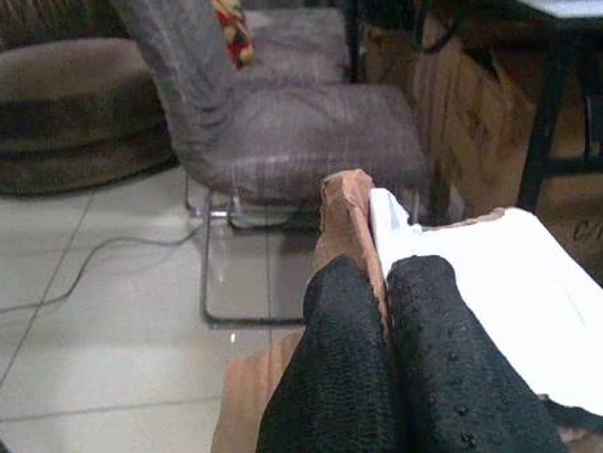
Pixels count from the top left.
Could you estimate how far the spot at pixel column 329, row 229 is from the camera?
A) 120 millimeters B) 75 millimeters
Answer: A
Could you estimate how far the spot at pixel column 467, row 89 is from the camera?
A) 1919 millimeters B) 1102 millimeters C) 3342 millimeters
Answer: B
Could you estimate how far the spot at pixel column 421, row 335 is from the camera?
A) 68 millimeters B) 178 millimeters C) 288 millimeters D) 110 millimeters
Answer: A
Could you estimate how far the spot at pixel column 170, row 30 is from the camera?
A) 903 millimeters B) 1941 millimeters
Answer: A
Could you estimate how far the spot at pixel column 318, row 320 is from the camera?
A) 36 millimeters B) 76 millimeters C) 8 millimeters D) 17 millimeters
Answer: B
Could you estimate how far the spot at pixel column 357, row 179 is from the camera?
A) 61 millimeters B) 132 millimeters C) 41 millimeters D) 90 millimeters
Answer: B
